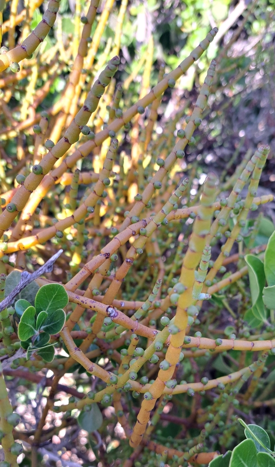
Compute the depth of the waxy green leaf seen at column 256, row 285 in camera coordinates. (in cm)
32.9 centimeters
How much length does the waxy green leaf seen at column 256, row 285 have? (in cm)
4.7 centimeters
